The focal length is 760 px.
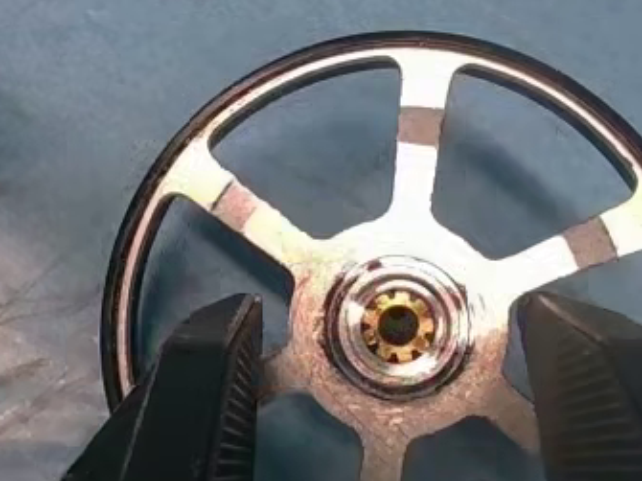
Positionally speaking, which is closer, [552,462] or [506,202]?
[552,462]

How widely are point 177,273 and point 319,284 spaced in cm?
4.3

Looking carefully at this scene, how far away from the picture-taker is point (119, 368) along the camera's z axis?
3.95 inches

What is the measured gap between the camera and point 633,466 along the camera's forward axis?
0.229 ft

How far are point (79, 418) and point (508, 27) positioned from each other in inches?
4.43

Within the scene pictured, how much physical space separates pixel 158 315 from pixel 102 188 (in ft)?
0.08

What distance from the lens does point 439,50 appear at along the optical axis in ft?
0.33

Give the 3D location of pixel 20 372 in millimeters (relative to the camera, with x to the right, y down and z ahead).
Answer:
(-50, 22, 124)

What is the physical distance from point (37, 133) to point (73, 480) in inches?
3.40

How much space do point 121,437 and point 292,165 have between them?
0.261 feet

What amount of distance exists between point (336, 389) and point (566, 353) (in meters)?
0.03

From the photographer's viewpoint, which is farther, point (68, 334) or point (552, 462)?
point (68, 334)

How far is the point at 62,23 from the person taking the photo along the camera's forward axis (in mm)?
144

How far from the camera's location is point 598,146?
10.6 centimetres

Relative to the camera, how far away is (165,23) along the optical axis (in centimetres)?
14.8

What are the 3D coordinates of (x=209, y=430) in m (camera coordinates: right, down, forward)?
(-0.010, 0.017, 0.070)

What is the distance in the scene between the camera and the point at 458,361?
0.314ft

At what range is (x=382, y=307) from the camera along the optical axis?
9.6cm

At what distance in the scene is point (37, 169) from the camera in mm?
135

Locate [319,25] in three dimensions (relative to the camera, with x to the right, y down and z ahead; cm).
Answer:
(-0.1, -4.3, 15.2)
